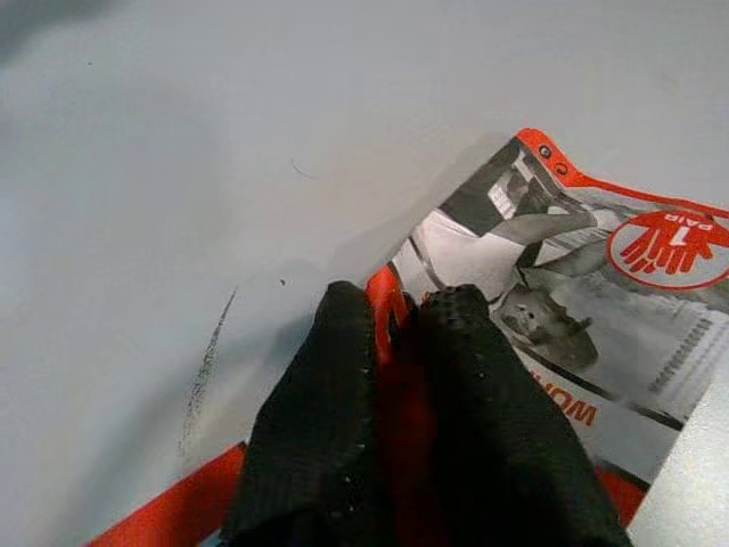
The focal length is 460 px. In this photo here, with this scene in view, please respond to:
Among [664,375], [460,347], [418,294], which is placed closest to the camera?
[460,347]

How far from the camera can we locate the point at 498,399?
0.065m

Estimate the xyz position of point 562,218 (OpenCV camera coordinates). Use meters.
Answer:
(0.052, -0.013, 0.120)

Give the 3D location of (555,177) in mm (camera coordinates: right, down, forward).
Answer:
(51, -24, 122)

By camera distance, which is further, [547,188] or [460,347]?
[547,188]

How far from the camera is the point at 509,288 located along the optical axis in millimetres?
112

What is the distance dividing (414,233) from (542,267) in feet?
0.109

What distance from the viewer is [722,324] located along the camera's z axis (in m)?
0.095

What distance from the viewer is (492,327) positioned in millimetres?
79

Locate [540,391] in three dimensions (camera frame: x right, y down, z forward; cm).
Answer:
(2.6, 1.8, 6.7)

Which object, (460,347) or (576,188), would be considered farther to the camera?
(576,188)

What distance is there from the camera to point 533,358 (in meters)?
0.103

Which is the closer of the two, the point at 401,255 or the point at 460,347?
the point at 460,347

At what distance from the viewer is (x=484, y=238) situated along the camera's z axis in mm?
120

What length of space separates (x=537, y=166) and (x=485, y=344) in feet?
0.224

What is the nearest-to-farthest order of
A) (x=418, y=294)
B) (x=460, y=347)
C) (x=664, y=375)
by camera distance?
(x=460, y=347) → (x=664, y=375) → (x=418, y=294)

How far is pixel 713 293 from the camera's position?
100 millimetres

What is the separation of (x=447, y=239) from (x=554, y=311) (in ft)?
0.105

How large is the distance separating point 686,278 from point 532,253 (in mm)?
33

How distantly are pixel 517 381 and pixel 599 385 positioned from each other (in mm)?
40

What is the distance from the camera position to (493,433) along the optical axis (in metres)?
0.061

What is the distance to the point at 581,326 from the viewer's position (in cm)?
10.3

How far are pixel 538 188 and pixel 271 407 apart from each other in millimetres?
91
